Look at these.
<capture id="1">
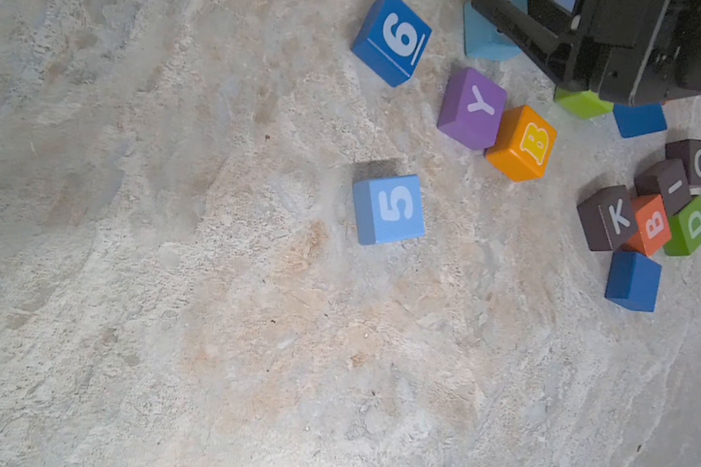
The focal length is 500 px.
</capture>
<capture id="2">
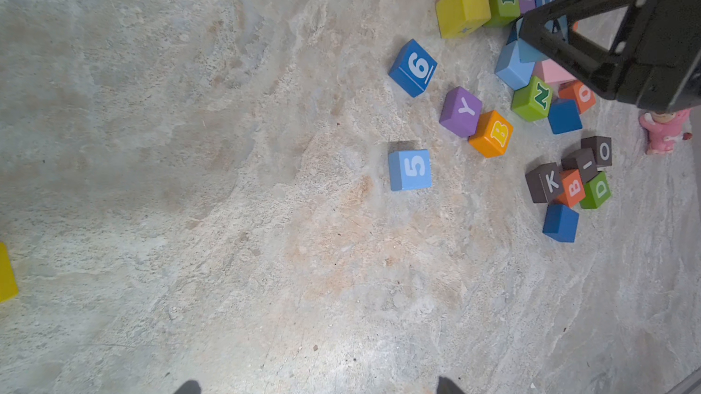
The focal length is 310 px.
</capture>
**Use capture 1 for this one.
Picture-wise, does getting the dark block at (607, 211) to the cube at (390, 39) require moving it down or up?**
Up

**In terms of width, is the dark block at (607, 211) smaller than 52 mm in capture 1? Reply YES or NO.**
YES

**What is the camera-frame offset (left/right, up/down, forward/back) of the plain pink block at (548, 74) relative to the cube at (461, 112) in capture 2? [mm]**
Right 106 mm, then up 49 mm, then forward 42 mm

